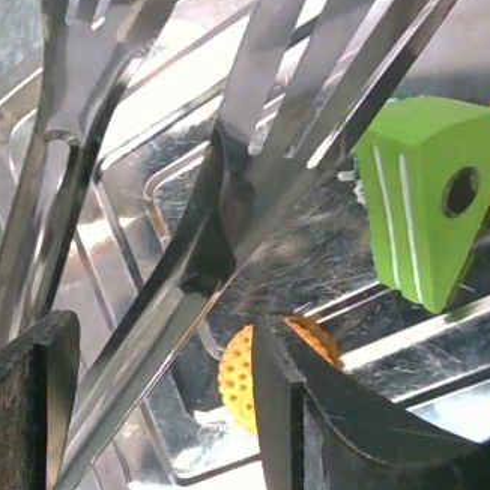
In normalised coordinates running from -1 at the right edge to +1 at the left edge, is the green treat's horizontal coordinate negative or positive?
negative
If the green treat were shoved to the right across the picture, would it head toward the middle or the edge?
the edge
